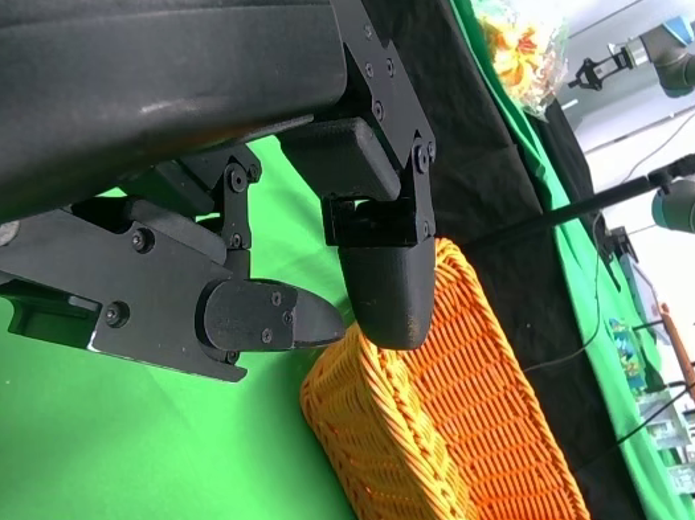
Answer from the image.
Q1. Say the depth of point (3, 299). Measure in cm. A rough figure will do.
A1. 21

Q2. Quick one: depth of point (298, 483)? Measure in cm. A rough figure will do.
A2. 30

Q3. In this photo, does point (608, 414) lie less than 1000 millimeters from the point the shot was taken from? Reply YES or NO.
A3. YES

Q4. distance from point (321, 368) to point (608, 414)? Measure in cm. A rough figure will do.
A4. 73

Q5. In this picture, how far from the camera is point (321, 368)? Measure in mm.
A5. 322

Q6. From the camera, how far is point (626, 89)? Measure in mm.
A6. 1332

